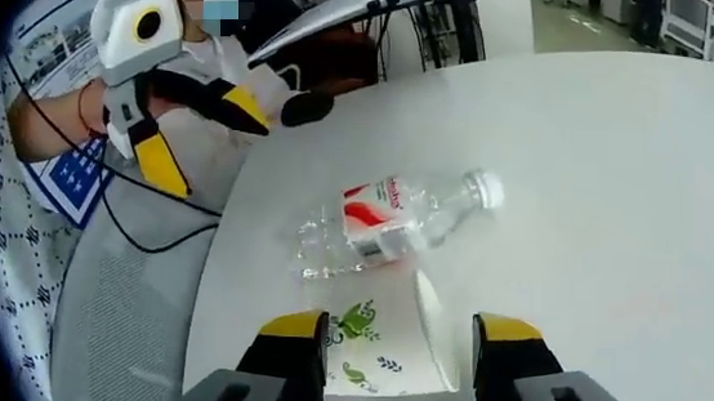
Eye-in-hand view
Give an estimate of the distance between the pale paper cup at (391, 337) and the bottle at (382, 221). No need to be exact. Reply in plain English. 0.08 m or so.
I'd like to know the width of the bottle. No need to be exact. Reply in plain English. 0.06 m wide.
